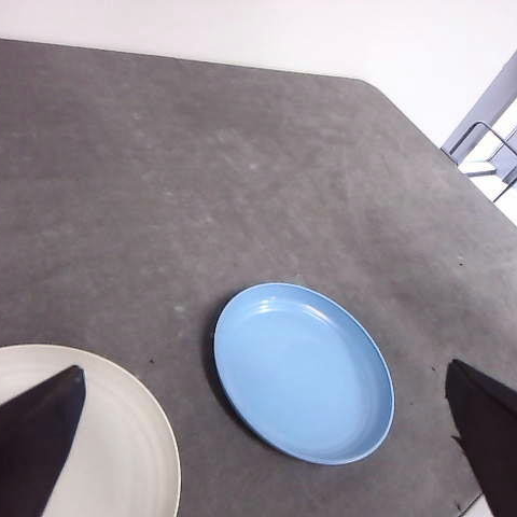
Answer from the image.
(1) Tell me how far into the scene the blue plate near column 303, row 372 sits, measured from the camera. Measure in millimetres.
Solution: About 497 mm from the camera.
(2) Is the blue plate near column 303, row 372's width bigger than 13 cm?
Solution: yes
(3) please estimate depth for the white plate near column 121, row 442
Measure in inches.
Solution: Close to 15 in.
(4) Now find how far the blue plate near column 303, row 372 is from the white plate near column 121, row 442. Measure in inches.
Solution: 7 in or so.
